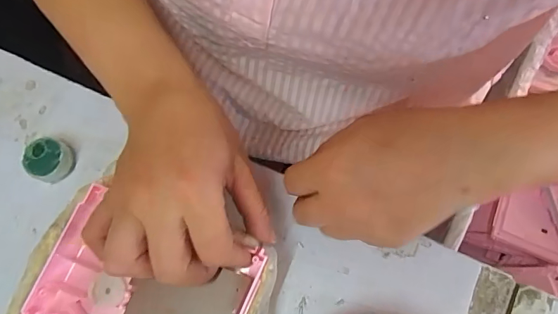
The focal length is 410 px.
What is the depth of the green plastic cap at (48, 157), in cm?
32.1
